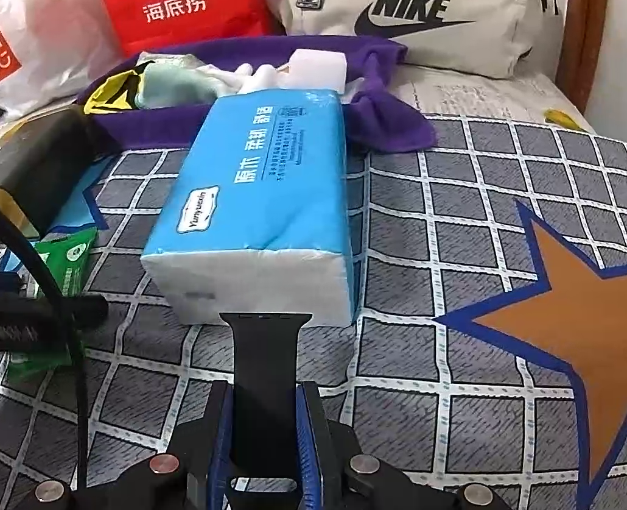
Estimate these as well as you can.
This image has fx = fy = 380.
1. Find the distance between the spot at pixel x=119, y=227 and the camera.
24.4 cm
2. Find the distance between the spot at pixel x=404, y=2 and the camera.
35.8 cm
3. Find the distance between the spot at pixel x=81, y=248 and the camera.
22.8 cm
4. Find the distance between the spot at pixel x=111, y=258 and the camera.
22.4 cm
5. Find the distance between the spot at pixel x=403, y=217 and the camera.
23.0 cm
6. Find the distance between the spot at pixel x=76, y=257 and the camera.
22.1 cm
